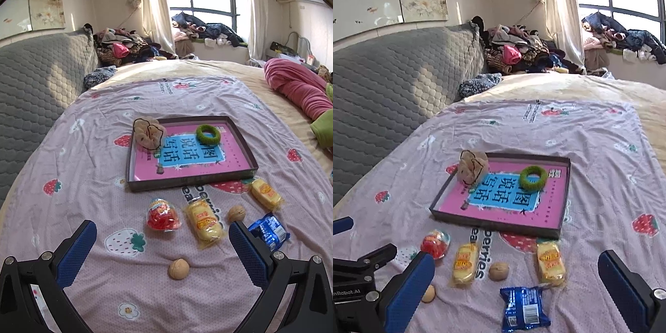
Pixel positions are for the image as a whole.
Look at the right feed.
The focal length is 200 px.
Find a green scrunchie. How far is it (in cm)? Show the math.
Location: (534, 177)
Endpoints: (519, 176), (546, 180)
Size in the image = √((546 - 519)² + (180 - 176)²) = 27 px
Real size ≈ 6.7 cm
Depth = focal length × real size / size in the image = 200 × 6.7 / 27 = 49.6 cm
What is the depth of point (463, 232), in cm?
41.8
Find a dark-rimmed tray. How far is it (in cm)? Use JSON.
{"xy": [487, 221], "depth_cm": 39.8}
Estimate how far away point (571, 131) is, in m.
0.636
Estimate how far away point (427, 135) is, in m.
0.767
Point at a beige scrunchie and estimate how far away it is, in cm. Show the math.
Location: (472, 165)
Endpoints: (470, 188), (475, 151)
Size in the image = √((475 - 470)² + (188 - 151)²) = 37 px
Real size ≈ 10.3 cm
Depth = focal length × real size / size in the image = 200 × 10.3 / 37 = 55.7 cm
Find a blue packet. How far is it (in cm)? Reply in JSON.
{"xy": [524, 304], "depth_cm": 26.5}
